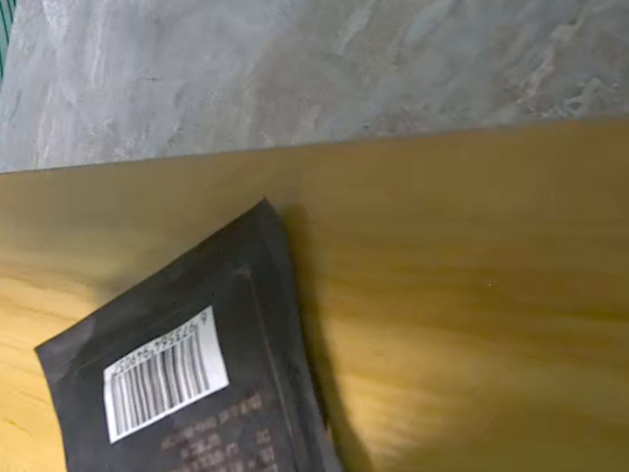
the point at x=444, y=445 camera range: 0.089 m
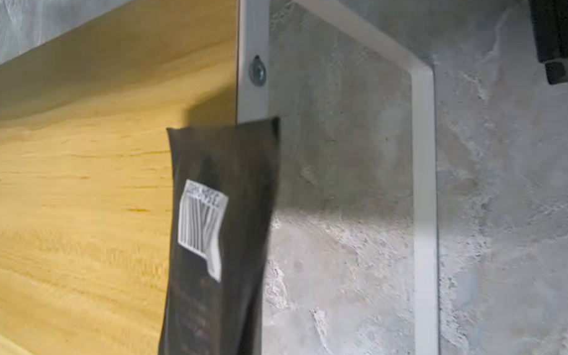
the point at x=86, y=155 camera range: 0.163 m
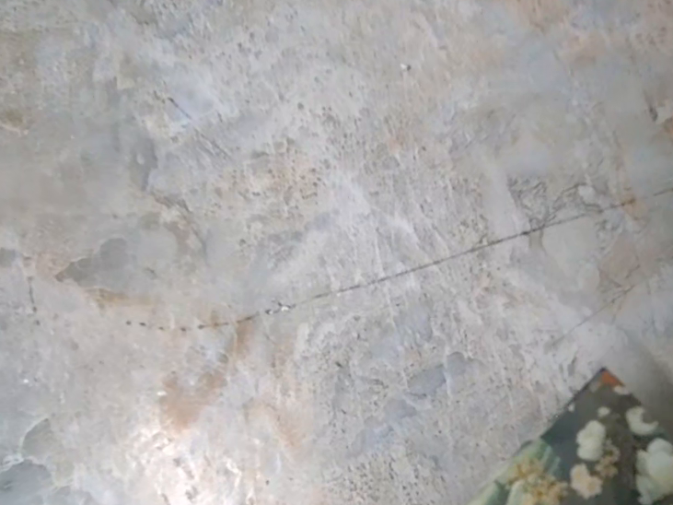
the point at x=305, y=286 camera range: 0.138 m
